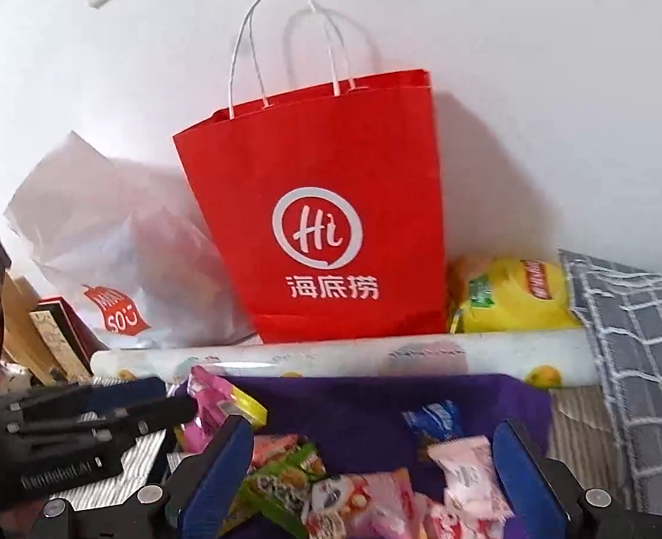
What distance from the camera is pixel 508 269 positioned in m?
0.383

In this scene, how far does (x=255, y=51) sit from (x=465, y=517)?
461 millimetres

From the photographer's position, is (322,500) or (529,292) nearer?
(322,500)

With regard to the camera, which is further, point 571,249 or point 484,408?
point 571,249

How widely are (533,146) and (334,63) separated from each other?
223mm

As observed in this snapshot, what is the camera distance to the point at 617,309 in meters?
0.263

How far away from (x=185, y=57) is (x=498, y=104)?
0.340m

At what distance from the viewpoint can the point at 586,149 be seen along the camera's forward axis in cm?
31.3

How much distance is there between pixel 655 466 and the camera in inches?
6.41

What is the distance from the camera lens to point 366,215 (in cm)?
30.4

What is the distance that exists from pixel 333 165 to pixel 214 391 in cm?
22.6

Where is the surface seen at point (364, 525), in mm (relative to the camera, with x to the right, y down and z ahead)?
(19, 171, 202)

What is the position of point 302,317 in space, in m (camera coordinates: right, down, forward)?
(-0.031, 0.052, 0.398)

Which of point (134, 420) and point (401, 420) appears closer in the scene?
point (134, 420)

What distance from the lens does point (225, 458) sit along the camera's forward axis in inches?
3.33

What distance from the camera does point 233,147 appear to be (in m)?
0.295

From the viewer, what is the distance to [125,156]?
0.435 m

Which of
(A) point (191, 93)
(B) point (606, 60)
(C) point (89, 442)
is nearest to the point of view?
(C) point (89, 442)

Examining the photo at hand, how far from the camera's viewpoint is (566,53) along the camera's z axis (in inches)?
10.24

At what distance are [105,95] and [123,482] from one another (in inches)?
18.69

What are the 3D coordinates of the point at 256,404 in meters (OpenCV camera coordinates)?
(-0.068, 0.116, 0.300)

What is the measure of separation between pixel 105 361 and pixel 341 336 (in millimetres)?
340

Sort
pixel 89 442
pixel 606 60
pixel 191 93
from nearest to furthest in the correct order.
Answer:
1. pixel 89 442
2. pixel 606 60
3. pixel 191 93
